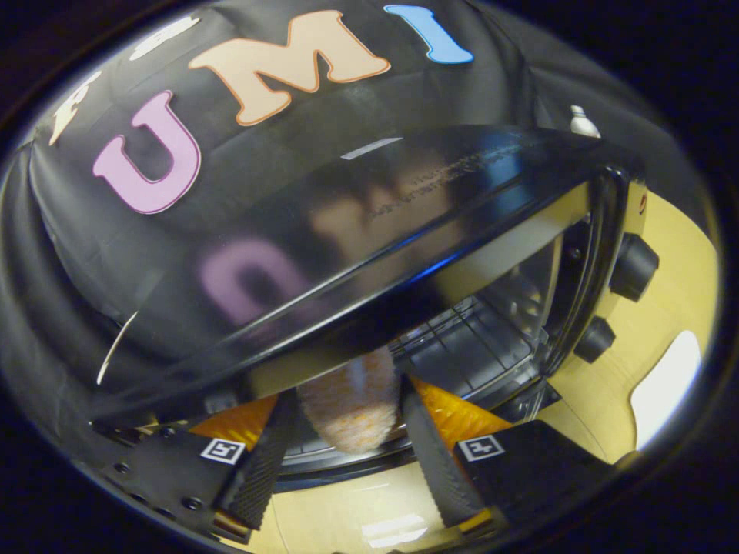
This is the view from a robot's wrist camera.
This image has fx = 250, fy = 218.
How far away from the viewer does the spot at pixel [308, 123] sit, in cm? 40.1cm
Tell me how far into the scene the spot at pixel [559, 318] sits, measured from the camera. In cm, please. 10.9cm
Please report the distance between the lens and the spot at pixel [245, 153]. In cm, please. 40.2cm
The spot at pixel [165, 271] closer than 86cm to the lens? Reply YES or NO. YES
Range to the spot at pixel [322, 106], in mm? 384mm
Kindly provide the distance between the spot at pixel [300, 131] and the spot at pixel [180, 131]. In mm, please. 264mm
